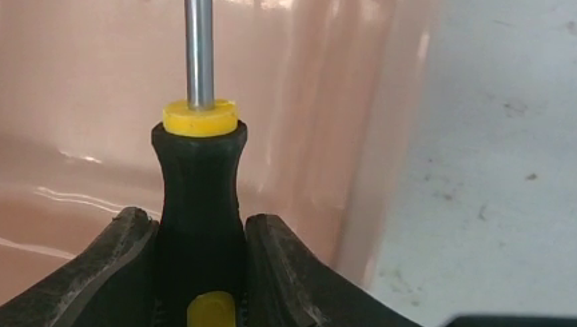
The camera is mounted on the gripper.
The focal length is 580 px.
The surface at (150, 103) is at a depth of 292 mm.
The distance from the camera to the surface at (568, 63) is 292 mm.
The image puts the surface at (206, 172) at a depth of 123 mm.
